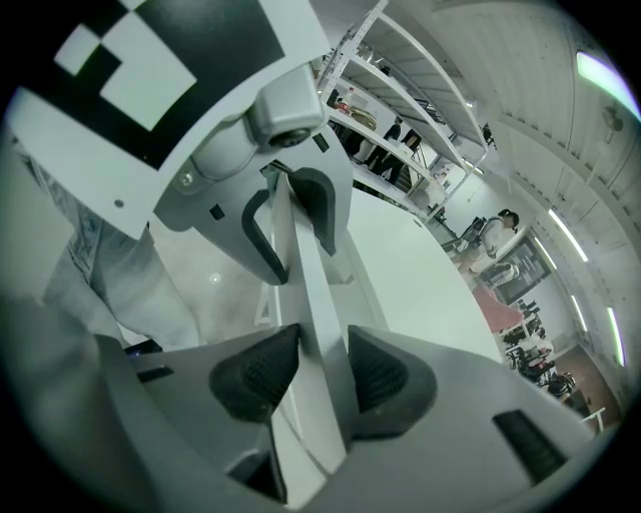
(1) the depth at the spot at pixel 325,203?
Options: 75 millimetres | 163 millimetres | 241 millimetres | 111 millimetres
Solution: 111 millimetres
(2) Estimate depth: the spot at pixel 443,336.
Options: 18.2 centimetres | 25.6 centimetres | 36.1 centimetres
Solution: 25.6 centimetres
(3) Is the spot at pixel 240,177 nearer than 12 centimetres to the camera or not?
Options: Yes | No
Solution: Yes
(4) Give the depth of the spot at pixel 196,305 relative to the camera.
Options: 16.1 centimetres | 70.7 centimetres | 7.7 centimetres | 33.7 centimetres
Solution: 70.7 centimetres
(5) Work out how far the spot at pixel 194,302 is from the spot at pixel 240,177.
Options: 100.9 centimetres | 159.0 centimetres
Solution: 100.9 centimetres
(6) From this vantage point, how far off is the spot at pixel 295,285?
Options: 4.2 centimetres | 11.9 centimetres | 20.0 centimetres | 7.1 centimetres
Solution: 11.9 centimetres
